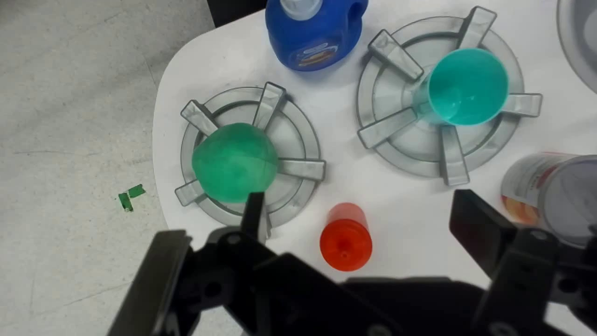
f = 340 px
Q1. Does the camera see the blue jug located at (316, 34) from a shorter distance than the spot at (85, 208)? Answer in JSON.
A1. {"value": true}

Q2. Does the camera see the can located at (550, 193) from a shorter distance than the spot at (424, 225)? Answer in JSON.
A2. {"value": true}

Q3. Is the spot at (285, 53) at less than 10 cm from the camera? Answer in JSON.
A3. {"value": false}

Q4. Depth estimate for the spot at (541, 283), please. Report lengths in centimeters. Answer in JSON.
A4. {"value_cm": 8.6}

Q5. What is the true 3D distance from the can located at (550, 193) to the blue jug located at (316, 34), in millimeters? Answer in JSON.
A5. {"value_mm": 191}

